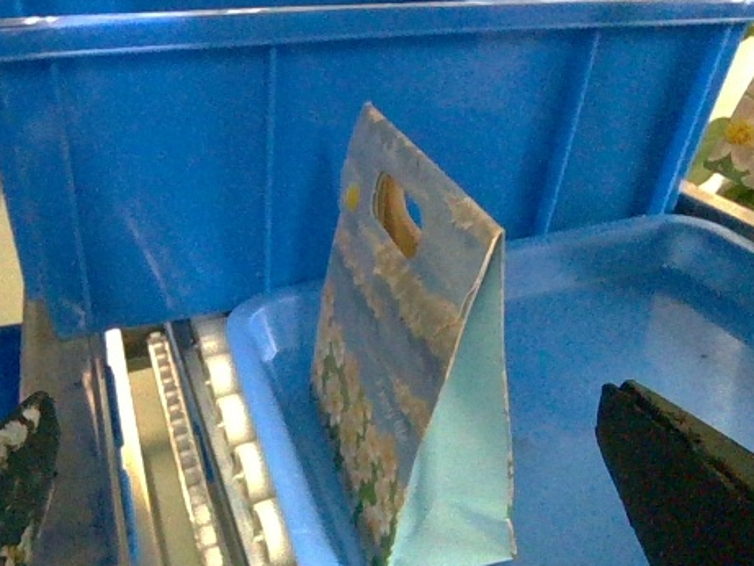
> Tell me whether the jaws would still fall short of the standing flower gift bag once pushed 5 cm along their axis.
Yes
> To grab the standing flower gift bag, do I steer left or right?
The answer is right.
